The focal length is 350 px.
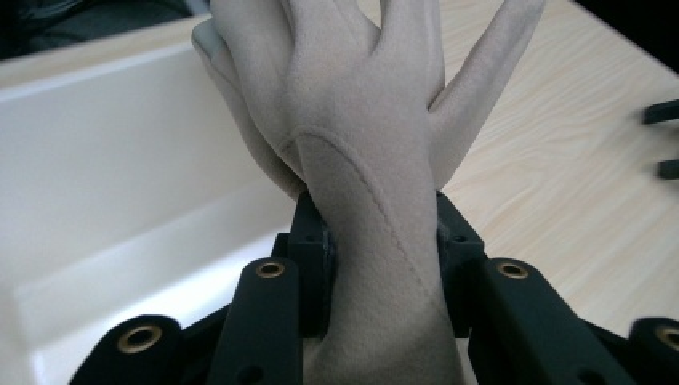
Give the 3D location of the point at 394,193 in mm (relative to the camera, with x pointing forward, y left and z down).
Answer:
(83, -13, 0)

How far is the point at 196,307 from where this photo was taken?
0.250 meters

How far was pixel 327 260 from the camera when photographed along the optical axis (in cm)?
8.1

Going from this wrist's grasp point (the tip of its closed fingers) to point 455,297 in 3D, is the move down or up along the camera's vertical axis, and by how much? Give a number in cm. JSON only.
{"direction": "down", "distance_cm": 1.7}

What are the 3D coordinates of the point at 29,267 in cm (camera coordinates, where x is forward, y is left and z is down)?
(24.6, 22.1, 5.3)

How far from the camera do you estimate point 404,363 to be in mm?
72

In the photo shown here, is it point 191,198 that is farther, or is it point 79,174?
point 191,198

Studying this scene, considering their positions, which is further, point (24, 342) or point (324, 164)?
point (24, 342)

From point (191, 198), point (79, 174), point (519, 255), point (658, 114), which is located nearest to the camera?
point (79, 174)

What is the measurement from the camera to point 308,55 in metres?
0.095

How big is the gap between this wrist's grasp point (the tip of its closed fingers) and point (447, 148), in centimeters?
3.7

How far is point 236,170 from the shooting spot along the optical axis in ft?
0.961

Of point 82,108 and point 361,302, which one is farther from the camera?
point 82,108

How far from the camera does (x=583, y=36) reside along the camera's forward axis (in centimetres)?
49.4

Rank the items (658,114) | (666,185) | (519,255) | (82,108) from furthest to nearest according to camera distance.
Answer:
(658,114) → (666,185) → (519,255) → (82,108)

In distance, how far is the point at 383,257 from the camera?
0.078 m

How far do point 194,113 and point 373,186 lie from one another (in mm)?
189

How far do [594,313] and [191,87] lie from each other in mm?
357

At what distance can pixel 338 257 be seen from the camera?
84 millimetres

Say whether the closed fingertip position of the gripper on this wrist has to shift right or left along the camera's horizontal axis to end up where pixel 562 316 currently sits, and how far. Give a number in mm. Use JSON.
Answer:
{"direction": "right", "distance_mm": 28}

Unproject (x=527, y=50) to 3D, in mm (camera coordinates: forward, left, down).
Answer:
(460, -250, -189)

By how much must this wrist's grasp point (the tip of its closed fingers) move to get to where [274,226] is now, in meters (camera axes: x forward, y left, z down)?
(0.175, 0.063, 0.021)

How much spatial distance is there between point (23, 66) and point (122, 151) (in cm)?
22.4

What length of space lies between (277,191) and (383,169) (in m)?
0.229

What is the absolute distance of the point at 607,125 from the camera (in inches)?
16.14

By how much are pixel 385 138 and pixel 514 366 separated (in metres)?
0.054

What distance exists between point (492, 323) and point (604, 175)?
0.398 metres
